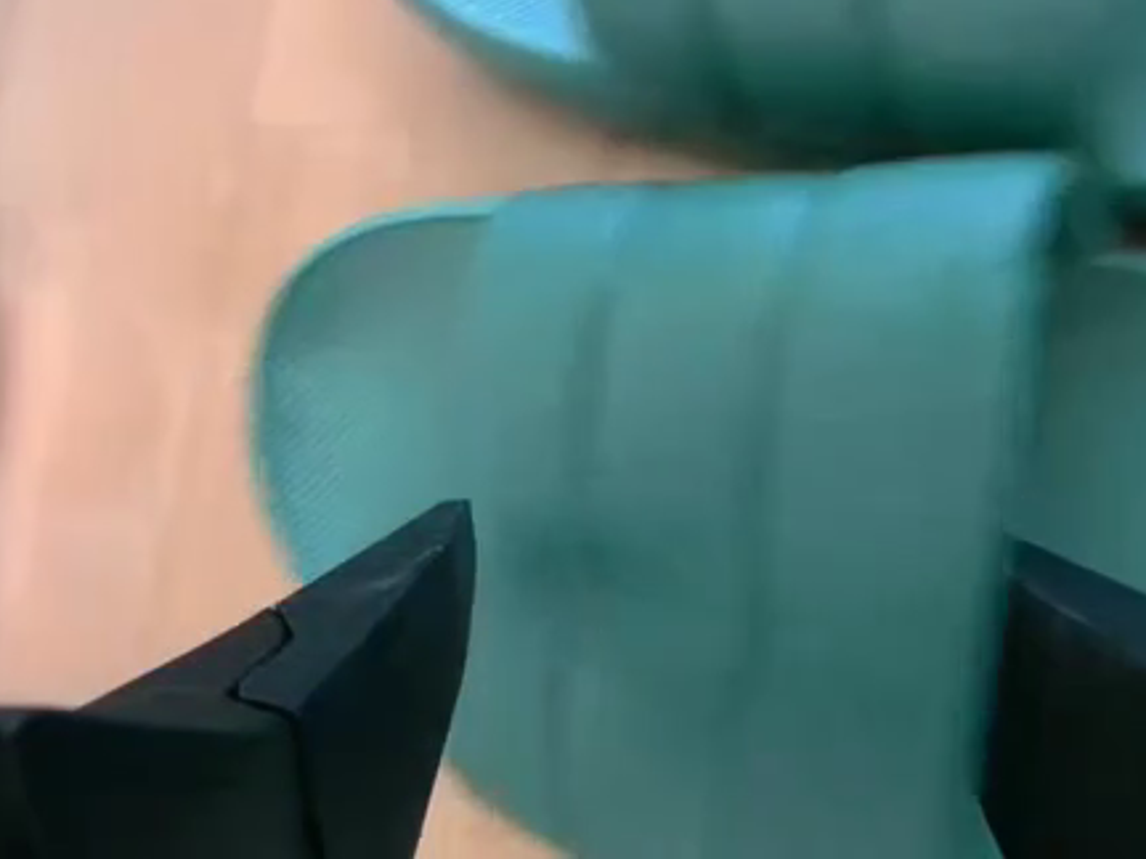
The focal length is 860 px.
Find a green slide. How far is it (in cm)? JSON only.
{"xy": [839, 33], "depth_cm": 10.7}
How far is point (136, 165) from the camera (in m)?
0.218
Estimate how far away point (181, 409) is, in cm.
20.6
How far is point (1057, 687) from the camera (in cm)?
6.6
